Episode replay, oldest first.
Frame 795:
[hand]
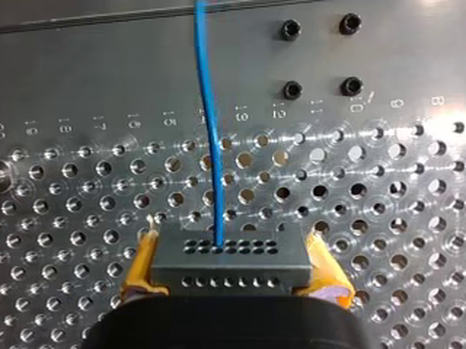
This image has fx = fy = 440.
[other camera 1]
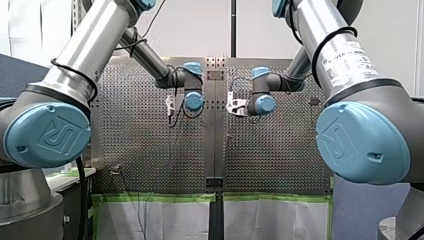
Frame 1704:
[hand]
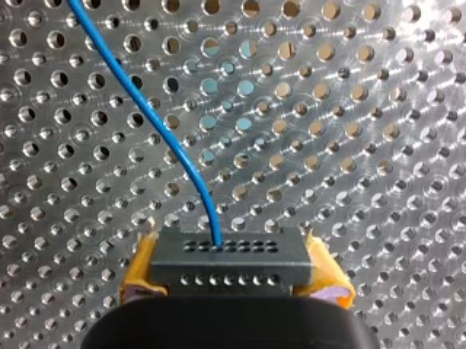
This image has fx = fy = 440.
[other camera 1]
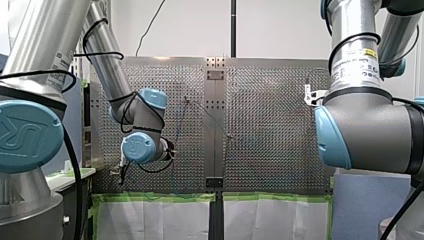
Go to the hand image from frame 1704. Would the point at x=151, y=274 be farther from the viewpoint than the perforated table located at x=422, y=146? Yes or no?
no
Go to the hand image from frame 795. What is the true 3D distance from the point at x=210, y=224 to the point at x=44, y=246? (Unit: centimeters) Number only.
10.0
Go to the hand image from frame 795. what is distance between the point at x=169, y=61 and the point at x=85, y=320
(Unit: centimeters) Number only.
16.0
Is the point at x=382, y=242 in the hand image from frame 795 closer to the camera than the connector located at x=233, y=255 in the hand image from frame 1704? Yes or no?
no
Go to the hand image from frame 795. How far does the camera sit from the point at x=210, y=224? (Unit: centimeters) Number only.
24.6
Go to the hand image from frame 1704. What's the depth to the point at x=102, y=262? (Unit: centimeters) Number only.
27.2
